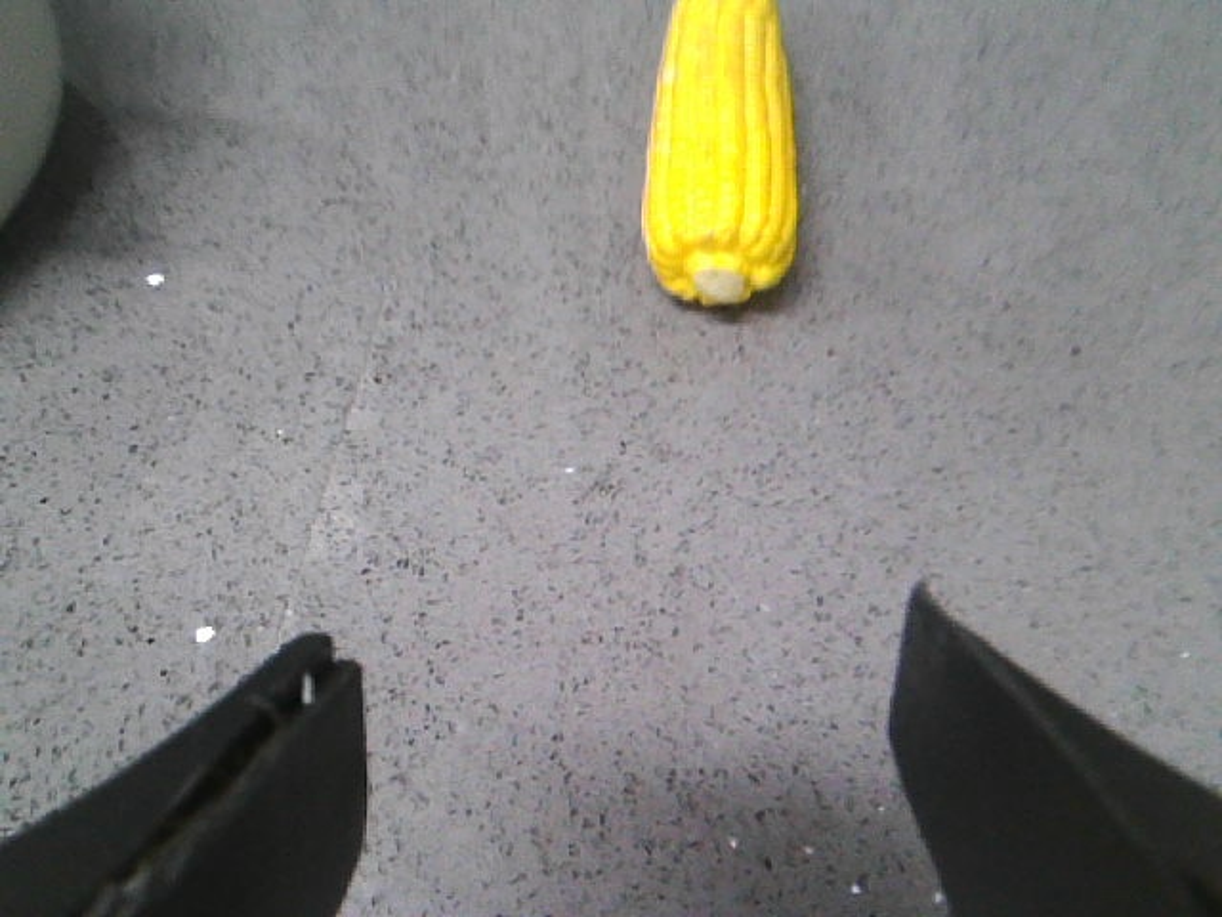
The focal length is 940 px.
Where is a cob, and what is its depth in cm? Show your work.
Position in the image: (720, 144)
Edge pixels: (646, 153), (797, 153)
Apparent size = 797 - 646 = 151 px
Actual size ≈ 5.1 cm
Distance from the camera = focal length · actual size / apparent size = 940 · 5.1 / 151 = 31.7 cm
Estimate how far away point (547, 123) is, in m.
0.38
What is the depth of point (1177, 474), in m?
0.30
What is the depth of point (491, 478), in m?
0.29
